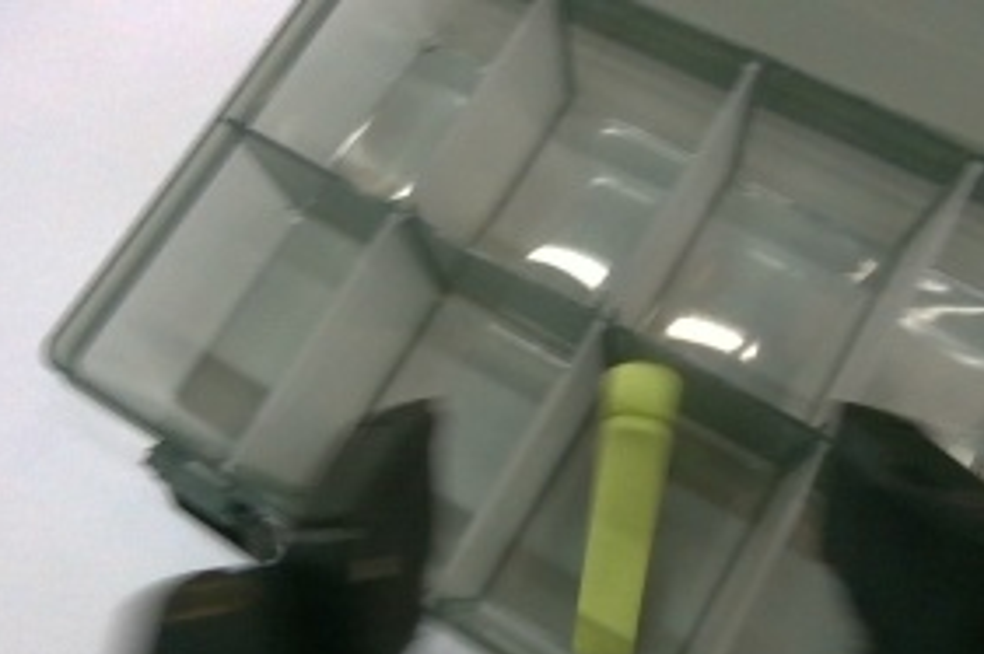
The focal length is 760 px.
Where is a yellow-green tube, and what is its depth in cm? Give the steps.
Position in the image: (621, 526)
Opposite edges: (590, 511), (656, 520)
Size in the image = sqrt((656 - 590)^2 + (520 - 511)^2) = 67 px
True size ≈ 1.4 cm
Distance from the camera = focal length * true size / size in the image = 760 * 1.4 / 67 = 15.9 cm
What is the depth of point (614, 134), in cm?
20.0
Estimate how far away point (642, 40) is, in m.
0.169
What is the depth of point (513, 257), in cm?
19.7
